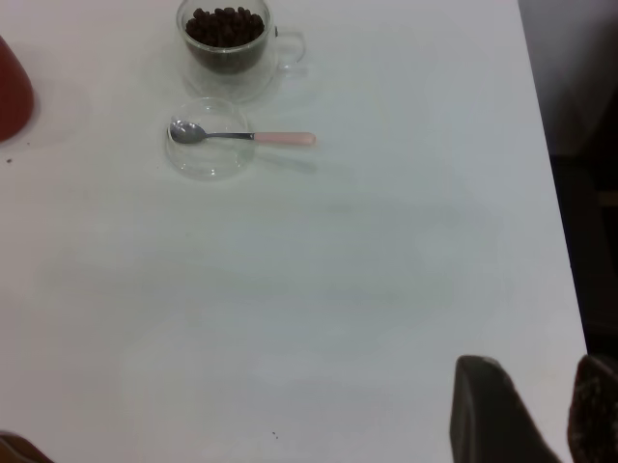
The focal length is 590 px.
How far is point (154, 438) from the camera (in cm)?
43.2
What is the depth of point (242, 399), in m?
0.45
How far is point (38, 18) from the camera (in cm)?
61.2
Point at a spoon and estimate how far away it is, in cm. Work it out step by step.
Location: (185, 132)
Endpoints: (169, 131), (312, 144)
Apparent size = √((312 - 169)² + (144 - 131)²) = 144 px
Real size ≈ 13.6 cm
Distance = focal length · real size / apparent size = 590 · 13.6 / 144 = 55.7 cm
